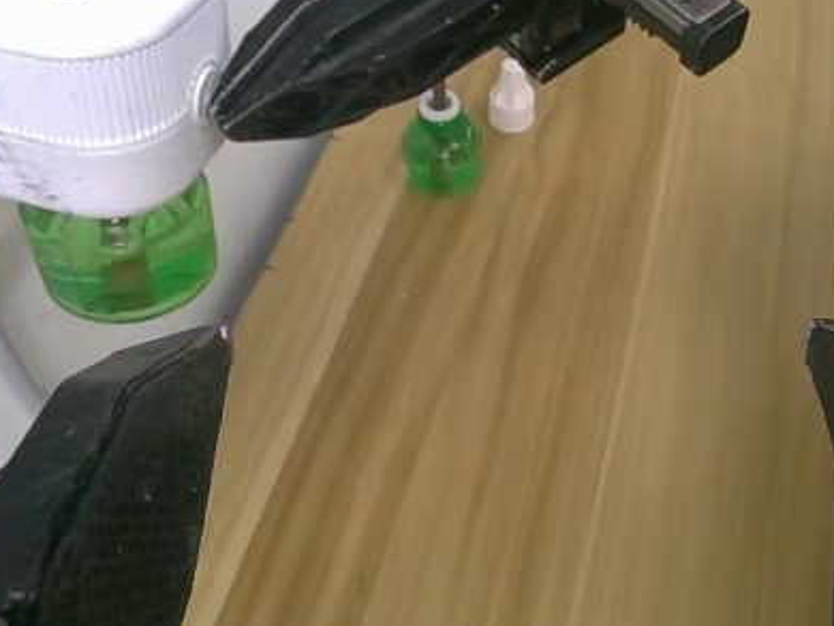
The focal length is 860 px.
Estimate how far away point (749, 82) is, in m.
0.524
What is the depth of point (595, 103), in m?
0.519
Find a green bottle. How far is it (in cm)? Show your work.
Location: (441, 142)
Edge pixels: (403, 139), (480, 139)
Apparent size = 480 - 403 = 77 px
True size ~ 4.2 cm
Distance = focal length * true size / apparent size = 860 * 4.2 / 77 = 46.9 cm
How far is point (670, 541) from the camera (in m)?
0.357
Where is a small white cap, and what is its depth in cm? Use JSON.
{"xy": [512, 97], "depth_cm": 49.5}
